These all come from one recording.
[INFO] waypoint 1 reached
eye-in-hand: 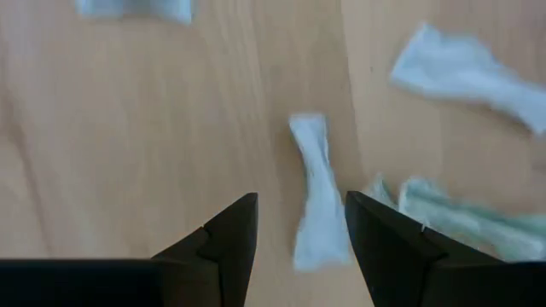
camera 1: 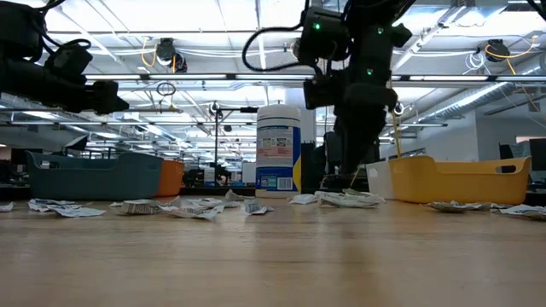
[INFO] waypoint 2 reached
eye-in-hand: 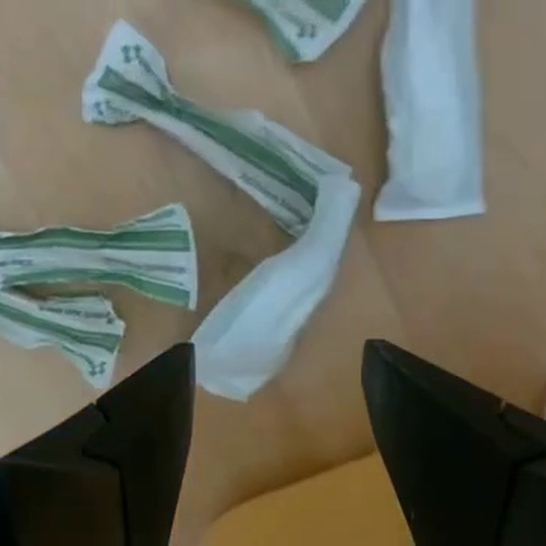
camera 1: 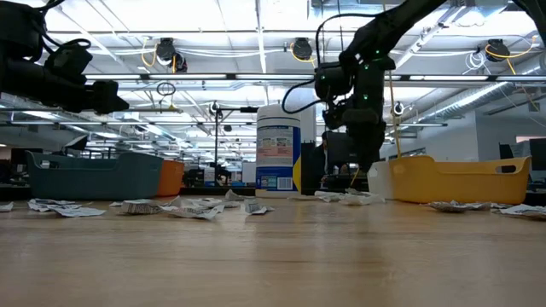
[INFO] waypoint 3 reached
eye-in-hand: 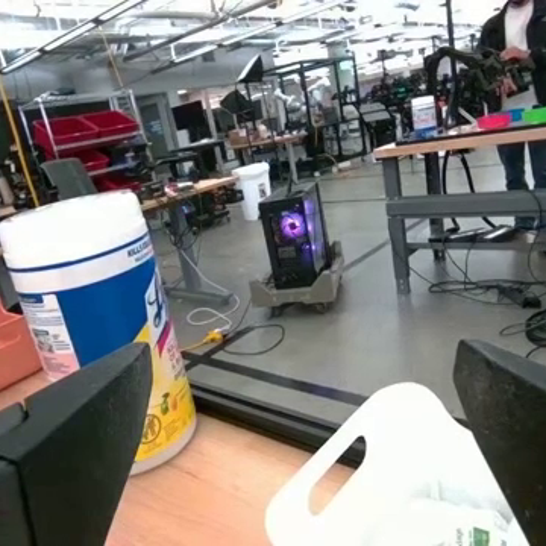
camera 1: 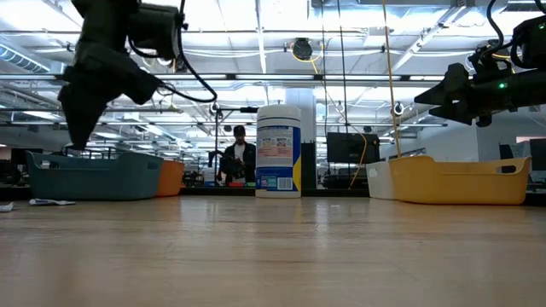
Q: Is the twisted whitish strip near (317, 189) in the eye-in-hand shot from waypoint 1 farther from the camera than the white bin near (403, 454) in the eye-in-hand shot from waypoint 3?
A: No.
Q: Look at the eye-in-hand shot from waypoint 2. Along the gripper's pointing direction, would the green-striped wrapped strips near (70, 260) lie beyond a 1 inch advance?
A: Yes.
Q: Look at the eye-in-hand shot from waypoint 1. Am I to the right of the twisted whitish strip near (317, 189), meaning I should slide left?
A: No.
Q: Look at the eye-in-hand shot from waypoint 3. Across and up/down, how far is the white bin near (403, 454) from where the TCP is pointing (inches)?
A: 3.3 inches to the right, 6.2 inches down.
